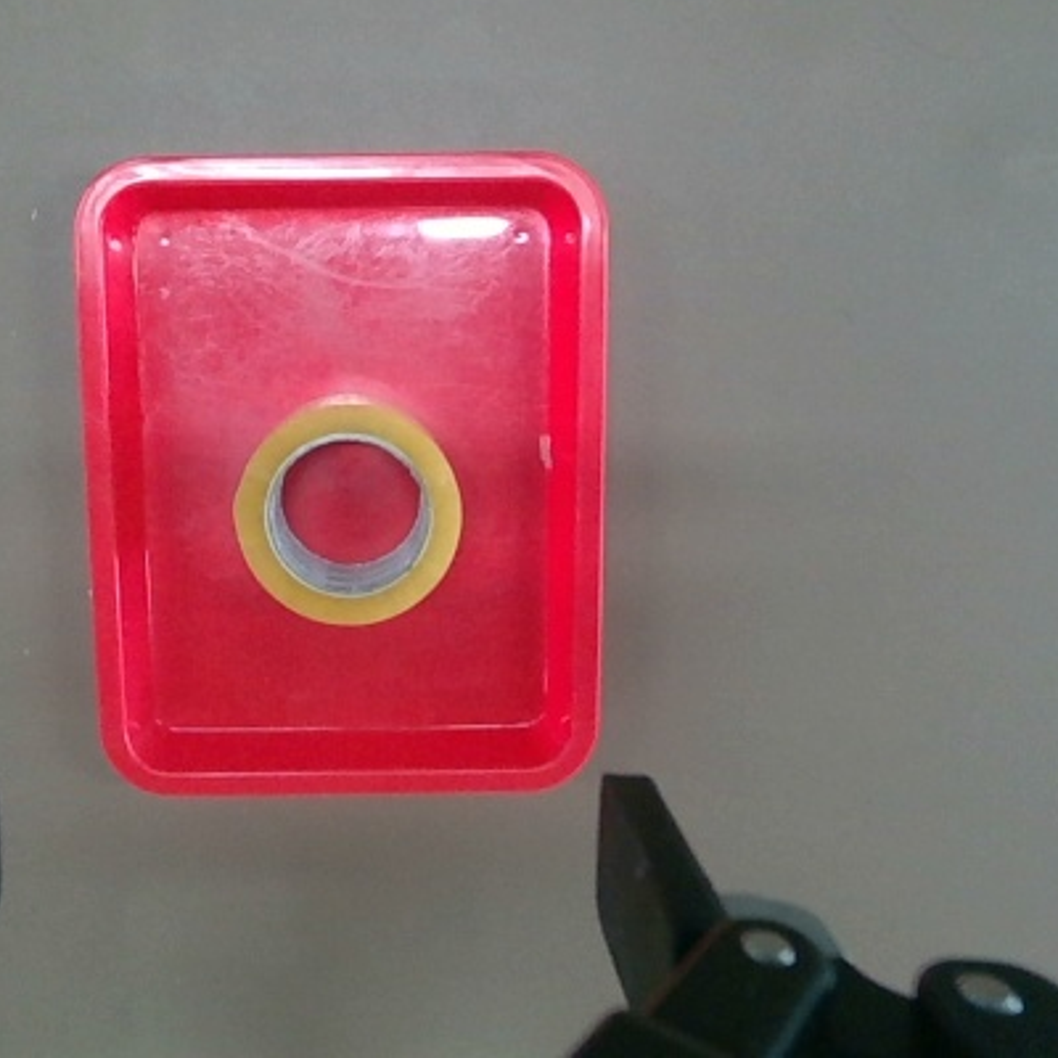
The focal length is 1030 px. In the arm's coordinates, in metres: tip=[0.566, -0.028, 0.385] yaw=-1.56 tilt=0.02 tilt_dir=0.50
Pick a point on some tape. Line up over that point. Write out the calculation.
Tape: pixel (347, 514)
Where the gripper would land: (355, 464)
Gap right in the picture ~ -0.005 m
Gap up in the picture ~ -0.028 m
Picture right, in the arm's axes = (cos(yaw), sin(yaw)) = (cos(-1.56), sin(-1.56)) = (0.011, -1.000)
Picture up, in the arm's axes = (-sin(yaw), cos(yaw)) = (1.000, 0.011)
Move = gap right * picture right + gap up * picture up = -0.005 * (0.011, -1.000) + (-0.028) * (1.000, 0.011) = (-0.028, 0.005) m
New position = tip + move = (0.566, -0.028) + (-0.028, 0.005) = (0.538, -0.023) m
Length of the move = sqrt((-0.028)**2 + 0.005**2) = 0.028 m
Lined up to begin with (within 0.02 m)? 0.028 >= 0.02, so no
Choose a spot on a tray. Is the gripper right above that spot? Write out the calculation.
Tray: pixel (353, 712)
Where the gripper would land: (355, 464)
Gap right in the picture ~ -0.005 m
Gap up in the picture ~ -0.141 m
Picture right, in the arm's axes = (cos(yaw), sin(yaw)) = (cos(-1.56), sin(-1.56)) = (0.011, -1.000)
Picture up, in the arm's axes = (-sin(yaw), cos(yaw)) = (1.000, 0.011)
Move = gap right * picture right + gap up * picture up = -0.005 * (0.011, -1.000) + (-0.141) * (1.000, 0.011) = (-0.141, 0.003) m
New position = tip + move = (0.566, -0.028) + (-0.141, 0.003) = (0.425, -0.025) m
Length of the move = sqrt((-0.141)**2 + 0.003**2) = 0.141 m
Lined up (within 0.02 m)? 0.141 >= 0.02, so no
